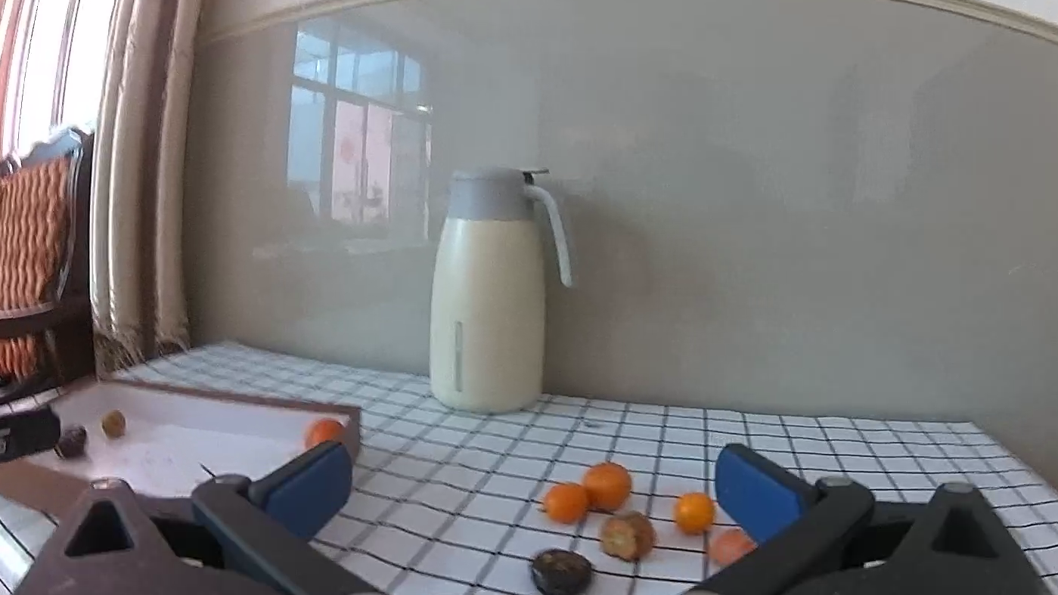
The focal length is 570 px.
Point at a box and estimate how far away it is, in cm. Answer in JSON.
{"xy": [349, 416], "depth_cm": 50.1}
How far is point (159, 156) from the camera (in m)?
0.773
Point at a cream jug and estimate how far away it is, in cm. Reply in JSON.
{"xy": [486, 295], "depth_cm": 61.5}
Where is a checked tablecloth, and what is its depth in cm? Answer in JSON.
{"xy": [888, 458], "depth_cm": 50.2}
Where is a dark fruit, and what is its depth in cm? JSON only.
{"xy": [563, 572], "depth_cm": 31.7}
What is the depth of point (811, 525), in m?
0.075
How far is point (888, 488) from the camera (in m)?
0.443
